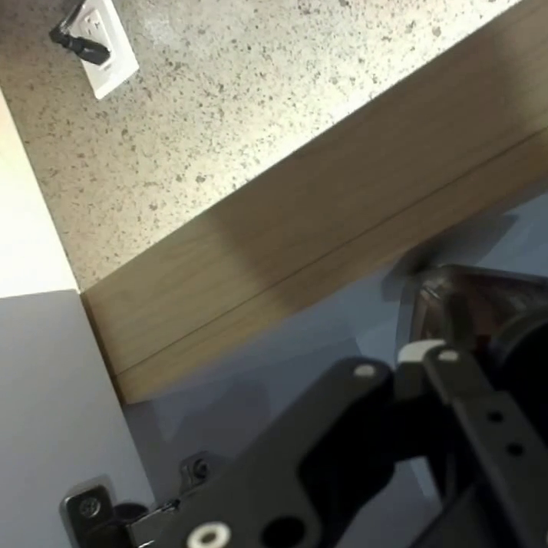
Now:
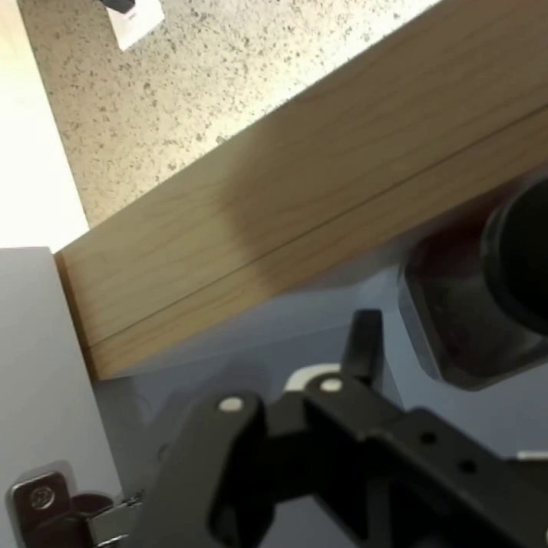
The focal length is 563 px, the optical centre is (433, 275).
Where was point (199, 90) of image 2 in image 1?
[177, 134]
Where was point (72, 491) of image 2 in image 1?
[114, 501]
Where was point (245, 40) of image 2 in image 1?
[220, 86]
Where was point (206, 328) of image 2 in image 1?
[223, 351]
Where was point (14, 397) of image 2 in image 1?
[60, 421]
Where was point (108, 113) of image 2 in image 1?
[87, 159]
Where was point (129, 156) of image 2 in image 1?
[110, 198]
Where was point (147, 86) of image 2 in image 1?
[125, 132]
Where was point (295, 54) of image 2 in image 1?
[268, 97]
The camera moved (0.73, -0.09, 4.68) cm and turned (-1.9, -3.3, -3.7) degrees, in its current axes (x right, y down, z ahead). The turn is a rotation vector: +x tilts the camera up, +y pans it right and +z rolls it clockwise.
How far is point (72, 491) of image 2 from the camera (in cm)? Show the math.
In image 1: (114, 501)
Lens distortion: small
With the camera's turn undone = (114, 501) rotated by (1.9, 3.3, 3.7) degrees = (146, 454)
Disparity in x = 146 - 72 = 74 px
Pixels from centre = 146 - 433 = -287 px
Depth = (focal length * move right - pixels from centre * move ahead) / disparity = (563 * 0.73 - (-287) * 4.68) / 74 = (410.99 - (-1343.16)) / 74 = 1754.15 / 74 = 23.7 cm
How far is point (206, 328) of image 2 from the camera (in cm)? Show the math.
In image 1: (223, 351)
Lens distortion: small
With the camera's turn undone = (223, 351) rotated by (1.9, 3.3, 3.7) degrees = (256, 318)
Disparity in x = 256 - 206 = 50 px
Pixels from centre = 256 - 433 = -177 px
Depth = (focal length * move right - pixels from centre * move ahead) / disparity = (563 * 0.73 - (-177) * 4.68) / 50 = (410.99 - (-828.36)) / 50 = 1239.35 / 50 = 24.8 cm
